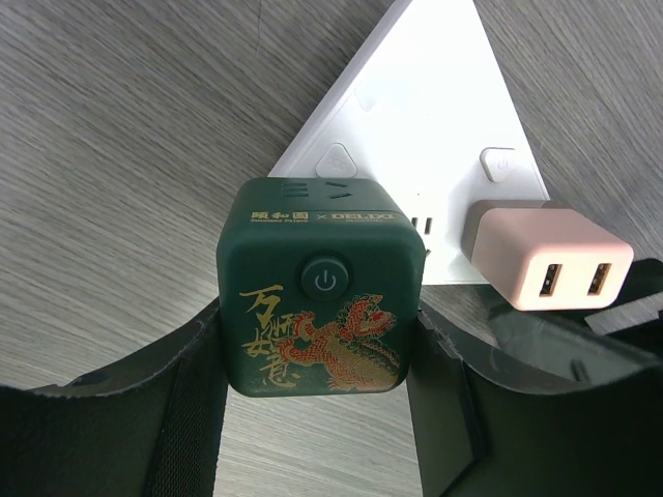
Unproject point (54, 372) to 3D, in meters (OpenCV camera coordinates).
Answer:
(-0.133, 0.058, 0.193)

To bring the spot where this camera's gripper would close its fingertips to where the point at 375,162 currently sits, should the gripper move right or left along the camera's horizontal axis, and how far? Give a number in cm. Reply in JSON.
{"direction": "right", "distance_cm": 2.0}

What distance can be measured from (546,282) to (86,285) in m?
0.190

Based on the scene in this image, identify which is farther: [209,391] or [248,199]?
[248,199]

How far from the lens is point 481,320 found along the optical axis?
0.867 feet

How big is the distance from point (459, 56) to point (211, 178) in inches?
4.47

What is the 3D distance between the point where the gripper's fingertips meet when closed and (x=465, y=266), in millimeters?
72

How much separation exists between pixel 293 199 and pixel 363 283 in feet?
0.117

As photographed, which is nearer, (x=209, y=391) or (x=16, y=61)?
(x=209, y=391)

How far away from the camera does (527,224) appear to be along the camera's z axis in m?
0.143

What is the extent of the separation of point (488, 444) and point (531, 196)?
133mm

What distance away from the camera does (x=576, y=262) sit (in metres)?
0.131

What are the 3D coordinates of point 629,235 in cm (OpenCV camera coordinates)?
(20.6, -1.1, 27.9)

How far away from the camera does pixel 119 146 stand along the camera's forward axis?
168mm

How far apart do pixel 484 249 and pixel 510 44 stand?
11.8 cm

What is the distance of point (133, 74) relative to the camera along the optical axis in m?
0.160

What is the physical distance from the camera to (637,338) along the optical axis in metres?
0.226

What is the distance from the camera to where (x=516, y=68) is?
0.686ft

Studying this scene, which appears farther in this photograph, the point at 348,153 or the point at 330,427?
the point at 330,427

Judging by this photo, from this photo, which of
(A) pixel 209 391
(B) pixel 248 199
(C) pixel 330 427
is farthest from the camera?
(C) pixel 330 427

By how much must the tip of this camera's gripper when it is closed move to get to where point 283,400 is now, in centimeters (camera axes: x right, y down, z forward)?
(-2.6, 7.0, 9.0)

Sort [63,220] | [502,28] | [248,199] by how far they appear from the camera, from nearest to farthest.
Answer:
[248,199] → [63,220] → [502,28]

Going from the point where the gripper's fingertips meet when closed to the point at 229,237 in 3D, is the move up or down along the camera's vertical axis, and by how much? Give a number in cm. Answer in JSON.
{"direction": "up", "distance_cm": 2.2}

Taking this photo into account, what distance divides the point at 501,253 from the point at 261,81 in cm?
12.1

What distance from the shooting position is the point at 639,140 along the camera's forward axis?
0.824ft

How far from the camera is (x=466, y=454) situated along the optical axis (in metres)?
0.074

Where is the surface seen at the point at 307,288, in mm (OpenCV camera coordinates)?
(-7, 10, 107)
